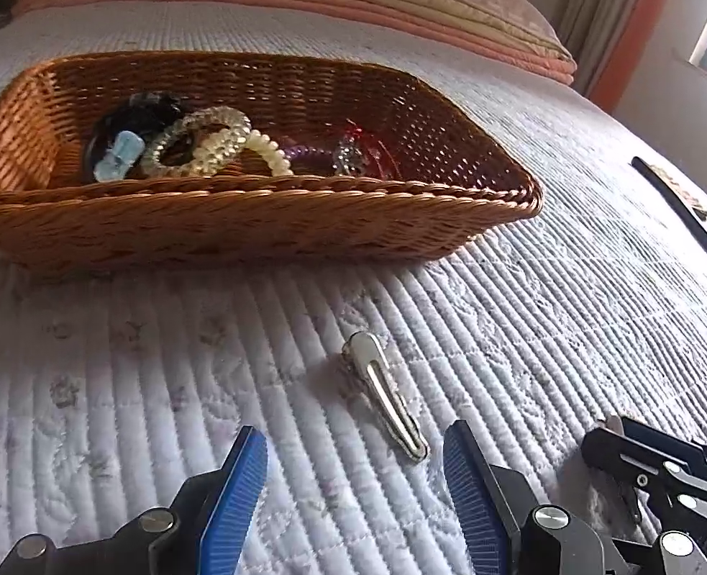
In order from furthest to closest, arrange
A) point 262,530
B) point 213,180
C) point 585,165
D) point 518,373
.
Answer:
1. point 585,165
2. point 518,373
3. point 213,180
4. point 262,530

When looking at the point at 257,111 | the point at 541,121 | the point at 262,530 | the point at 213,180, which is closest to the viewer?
the point at 262,530

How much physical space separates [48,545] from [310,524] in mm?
88

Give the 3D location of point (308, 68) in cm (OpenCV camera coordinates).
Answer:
(-3.2, -15.8, 28.9)

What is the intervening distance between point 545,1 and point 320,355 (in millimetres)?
2450

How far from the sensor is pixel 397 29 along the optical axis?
1.080 metres

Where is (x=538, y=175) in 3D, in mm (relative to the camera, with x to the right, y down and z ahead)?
(194, -122, 431)

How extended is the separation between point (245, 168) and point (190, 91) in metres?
0.106

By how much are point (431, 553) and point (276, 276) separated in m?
0.139

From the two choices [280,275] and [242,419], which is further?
[280,275]

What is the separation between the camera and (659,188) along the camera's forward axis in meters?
0.649

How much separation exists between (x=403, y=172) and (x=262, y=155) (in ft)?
0.398

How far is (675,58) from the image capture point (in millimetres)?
1403

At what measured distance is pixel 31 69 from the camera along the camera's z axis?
0.641 ft

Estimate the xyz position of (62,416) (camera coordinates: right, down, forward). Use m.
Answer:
(-0.104, 0.043, 0.128)

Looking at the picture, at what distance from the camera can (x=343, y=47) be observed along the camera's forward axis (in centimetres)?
65.9

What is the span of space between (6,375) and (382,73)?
12.06 inches

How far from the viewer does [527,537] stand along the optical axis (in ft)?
0.220

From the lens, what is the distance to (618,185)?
21.37 inches

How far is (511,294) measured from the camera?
0.836 ft

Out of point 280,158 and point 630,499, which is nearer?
point 630,499

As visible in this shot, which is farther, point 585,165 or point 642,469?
point 585,165

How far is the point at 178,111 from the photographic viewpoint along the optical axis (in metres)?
0.198
